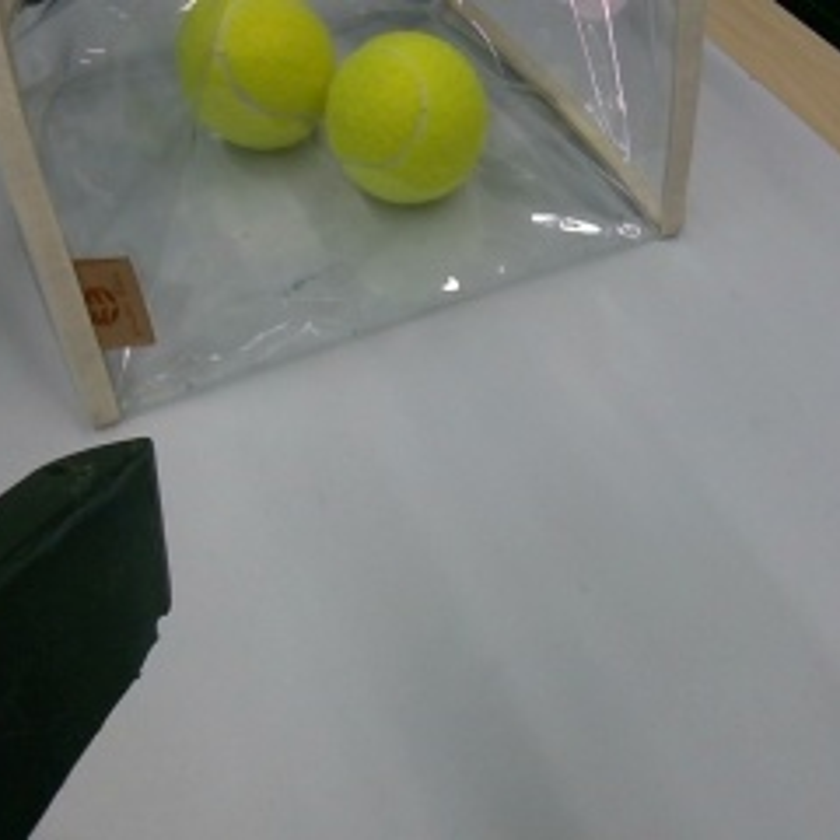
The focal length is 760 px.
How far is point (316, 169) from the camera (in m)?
0.343
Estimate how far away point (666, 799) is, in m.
0.211
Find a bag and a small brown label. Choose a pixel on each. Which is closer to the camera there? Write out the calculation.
Bag: at (253, 264), depth ≈ 31.0 cm
Small brown label: at (113, 302), depth ≈ 24.1 cm
Comparison: 24.1 < 31.0
Closer to the camera: small brown label
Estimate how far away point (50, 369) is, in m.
0.276
